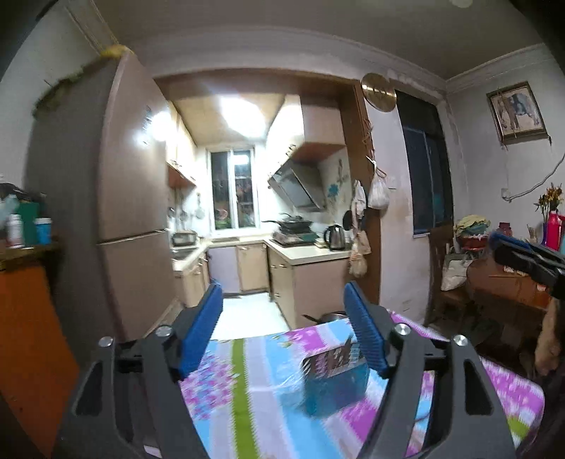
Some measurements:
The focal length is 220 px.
Input: From the camera's point of view, which is nearer: the point at 251,328 or the point at 172,134?
(A) the point at 251,328 (B) the point at 172,134
Output: (B)
Input: Could you work out the distance between the point at 186,159 and the blurred blue box at 334,380?
(A) 4.19 m (B) 2.68 m
Output: (B)
Input: What distance is the floral tablecloth at 244,381 from the camera at?
(A) 0.46 m (B) 0.10 m (C) 0.21 m
Output: (A)
Input: How far is the blurred blue box at 334,380 from me, looking through this camera?
(A) 1.25 m (B) 0.63 m (C) 0.32 m (D) 2.50 m
Output: (C)
Input: distance from camera to the point at 285,285?
(A) 7.11 m (B) 3.72 m (C) 1.94 m (D) 1.01 m
Output: (C)
